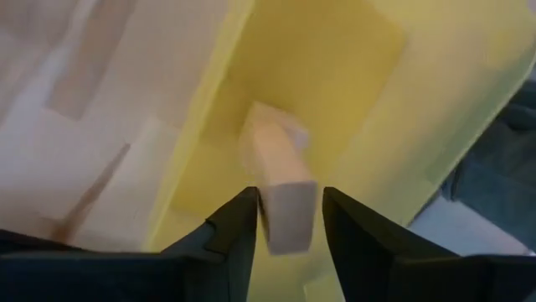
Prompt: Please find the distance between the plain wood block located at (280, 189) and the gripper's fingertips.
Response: 2 cm

